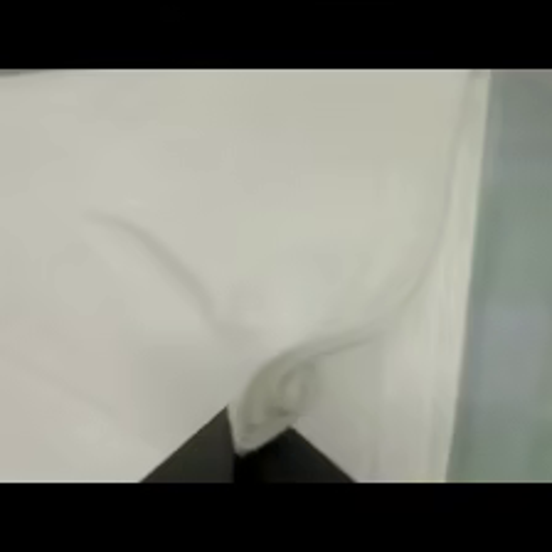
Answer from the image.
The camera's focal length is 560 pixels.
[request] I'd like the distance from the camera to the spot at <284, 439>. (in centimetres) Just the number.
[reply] 15.8
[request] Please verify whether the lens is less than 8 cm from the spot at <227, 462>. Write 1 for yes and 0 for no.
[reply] 0
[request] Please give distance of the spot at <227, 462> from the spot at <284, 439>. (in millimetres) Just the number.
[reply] 20
